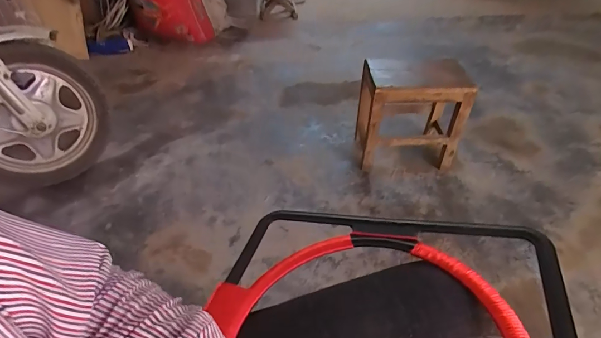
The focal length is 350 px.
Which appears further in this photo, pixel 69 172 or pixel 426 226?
pixel 69 172

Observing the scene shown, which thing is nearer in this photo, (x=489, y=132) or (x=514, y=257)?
(x=514, y=257)

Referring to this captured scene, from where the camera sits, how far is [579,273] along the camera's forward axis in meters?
0.840

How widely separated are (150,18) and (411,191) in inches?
74.97

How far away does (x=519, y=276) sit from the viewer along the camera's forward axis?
832mm

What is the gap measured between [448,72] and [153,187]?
3.191 feet

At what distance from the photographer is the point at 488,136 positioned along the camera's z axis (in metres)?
1.250

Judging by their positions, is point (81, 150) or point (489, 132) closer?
point (81, 150)

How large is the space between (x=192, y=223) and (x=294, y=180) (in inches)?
13.24

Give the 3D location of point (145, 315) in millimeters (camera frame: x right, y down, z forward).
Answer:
(-126, 119, 286)

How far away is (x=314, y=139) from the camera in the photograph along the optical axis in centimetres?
126.1

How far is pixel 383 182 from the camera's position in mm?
1041

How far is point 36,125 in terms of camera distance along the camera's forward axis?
962 millimetres

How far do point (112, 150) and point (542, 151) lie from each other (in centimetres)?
143.5

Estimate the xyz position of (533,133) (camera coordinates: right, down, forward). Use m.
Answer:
(0.871, -0.132, 1.317)

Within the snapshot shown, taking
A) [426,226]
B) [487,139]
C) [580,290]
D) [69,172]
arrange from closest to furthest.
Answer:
1. [426,226]
2. [580,290]
3. [69,172]
4. [487,139]

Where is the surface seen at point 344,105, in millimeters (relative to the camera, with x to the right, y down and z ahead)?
(169, -245, 1366)

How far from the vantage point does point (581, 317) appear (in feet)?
2.518

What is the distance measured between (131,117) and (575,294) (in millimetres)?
1499

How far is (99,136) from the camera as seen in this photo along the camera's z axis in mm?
1192

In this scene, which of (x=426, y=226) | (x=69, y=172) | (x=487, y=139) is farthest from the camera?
(x=487, y=139)

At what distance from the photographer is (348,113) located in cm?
133.0

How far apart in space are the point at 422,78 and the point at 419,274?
0.795 metres
